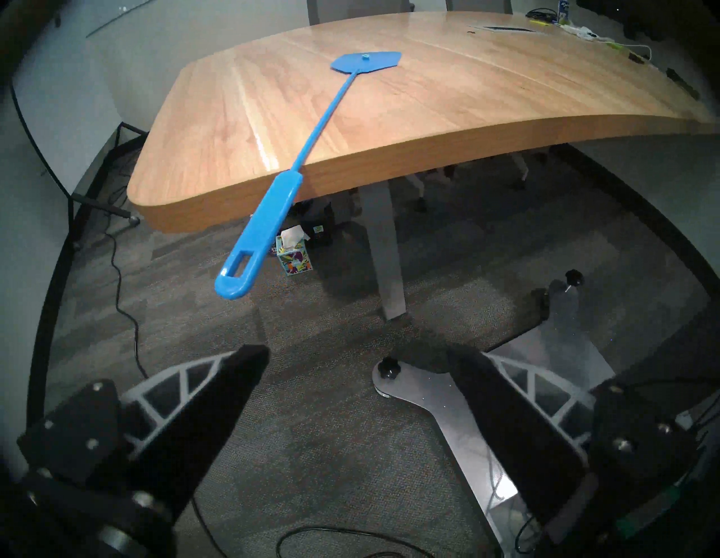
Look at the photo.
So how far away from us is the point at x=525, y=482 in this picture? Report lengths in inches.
2.5 inches
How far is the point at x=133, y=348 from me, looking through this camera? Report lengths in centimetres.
98.1 centimetres
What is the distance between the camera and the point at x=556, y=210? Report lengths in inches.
47.1 inches
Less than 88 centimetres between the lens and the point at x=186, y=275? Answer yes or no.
no
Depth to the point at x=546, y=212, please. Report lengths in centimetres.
119.1 centimetres
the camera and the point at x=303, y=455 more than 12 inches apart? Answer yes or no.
yes
